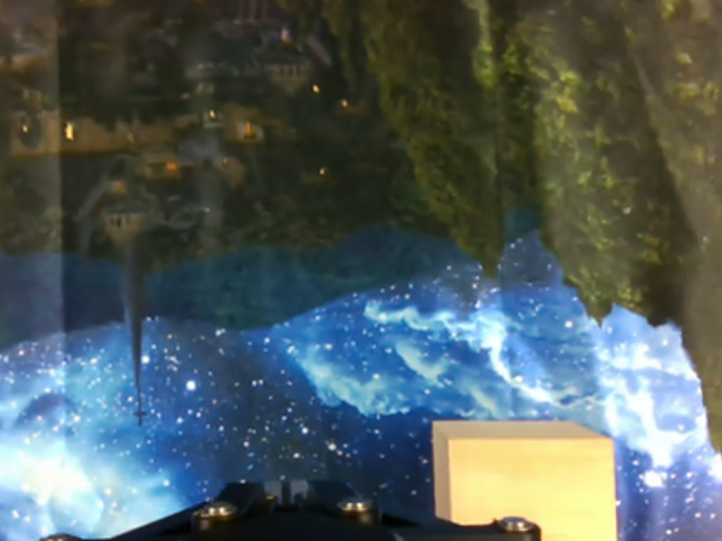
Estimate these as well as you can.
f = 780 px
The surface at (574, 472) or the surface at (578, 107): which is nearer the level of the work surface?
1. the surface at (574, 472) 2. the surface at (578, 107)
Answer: 2
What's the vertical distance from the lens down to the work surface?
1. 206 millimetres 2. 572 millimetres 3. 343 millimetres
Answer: 3
